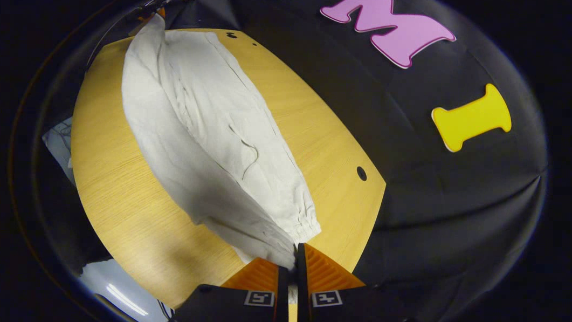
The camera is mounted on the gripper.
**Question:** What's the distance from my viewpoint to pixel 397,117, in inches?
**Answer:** Roughly 16.5 inches

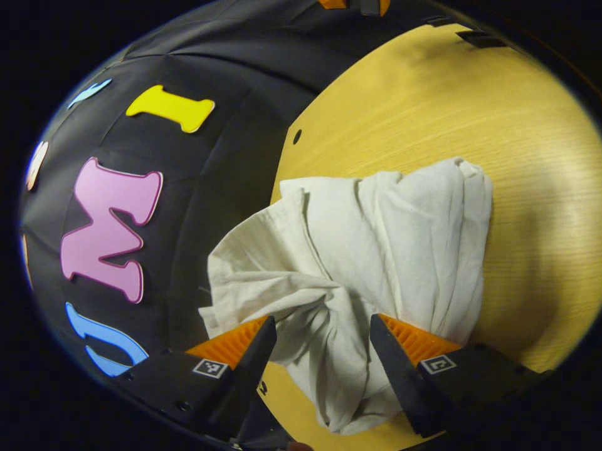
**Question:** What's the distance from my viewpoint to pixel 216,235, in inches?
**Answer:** Roughly 21.0 inches

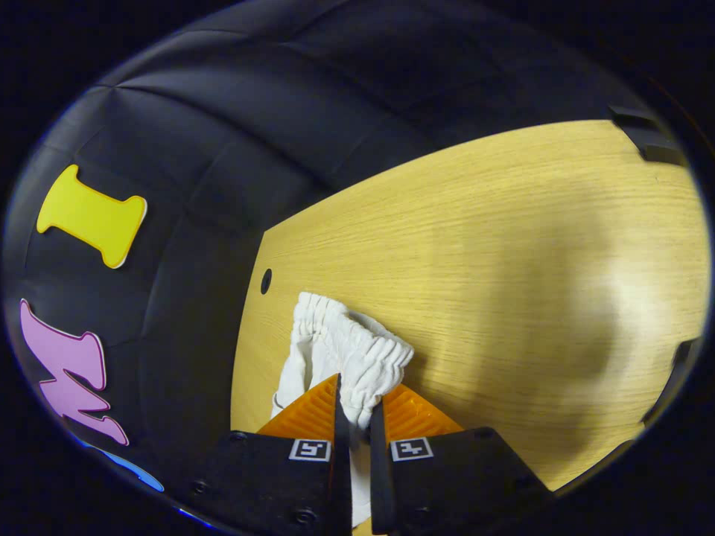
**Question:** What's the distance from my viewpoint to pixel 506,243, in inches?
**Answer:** Roughly 5.4 inches

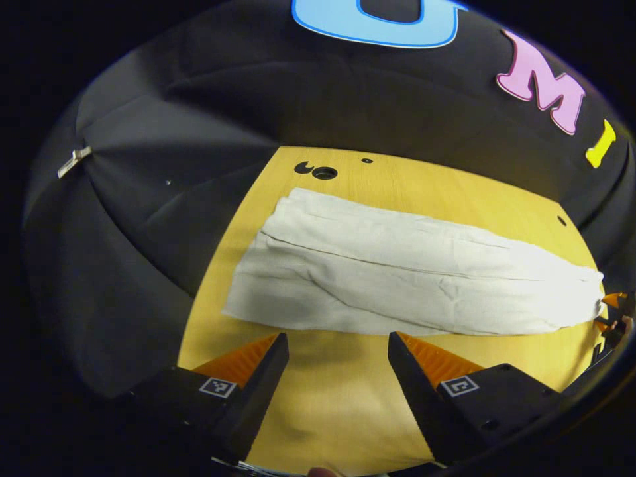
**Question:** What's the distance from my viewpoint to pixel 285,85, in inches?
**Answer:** Roughly 12.7 inches

